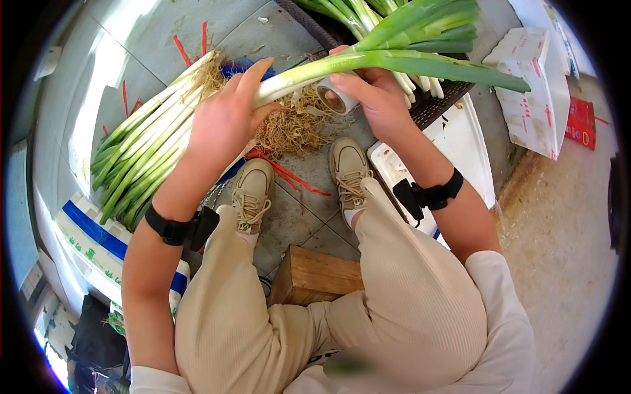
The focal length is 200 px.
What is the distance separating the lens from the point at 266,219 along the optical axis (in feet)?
2.011

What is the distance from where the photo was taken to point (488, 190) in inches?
26.76

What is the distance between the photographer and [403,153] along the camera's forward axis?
0.250 meters

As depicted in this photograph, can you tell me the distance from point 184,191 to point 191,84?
1.041 feet

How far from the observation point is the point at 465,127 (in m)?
0.540

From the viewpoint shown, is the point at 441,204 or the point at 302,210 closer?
the point at 441,204

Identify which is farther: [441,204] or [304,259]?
[304,259]

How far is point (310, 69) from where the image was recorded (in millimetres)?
184

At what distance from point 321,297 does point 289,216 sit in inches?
10.15

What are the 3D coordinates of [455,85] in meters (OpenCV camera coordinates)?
(0.454, -0.387, 0.454)

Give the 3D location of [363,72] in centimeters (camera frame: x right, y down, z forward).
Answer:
(6.2, -17.0, 21.6)

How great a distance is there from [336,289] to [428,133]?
0.555m

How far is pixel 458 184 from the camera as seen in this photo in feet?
0.767

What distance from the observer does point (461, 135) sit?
1.820 feet

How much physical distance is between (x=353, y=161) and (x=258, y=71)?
367mm

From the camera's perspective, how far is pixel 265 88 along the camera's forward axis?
0.200 metres

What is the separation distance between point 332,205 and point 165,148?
502 mm

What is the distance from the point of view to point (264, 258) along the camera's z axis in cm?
66.3

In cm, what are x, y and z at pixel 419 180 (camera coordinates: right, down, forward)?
(15.0, -3.5, 26.5)

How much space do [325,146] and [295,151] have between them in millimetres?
88
